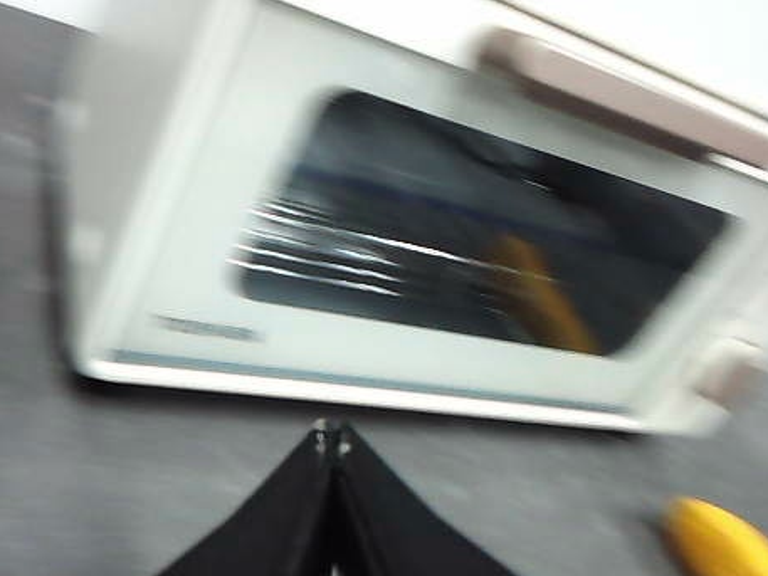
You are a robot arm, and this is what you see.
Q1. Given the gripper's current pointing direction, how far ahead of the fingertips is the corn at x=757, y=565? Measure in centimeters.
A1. 18.0

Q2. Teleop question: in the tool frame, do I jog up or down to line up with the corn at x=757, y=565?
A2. down

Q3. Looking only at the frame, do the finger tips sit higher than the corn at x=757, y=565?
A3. Yes.

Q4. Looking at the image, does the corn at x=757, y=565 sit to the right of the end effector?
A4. Yes.

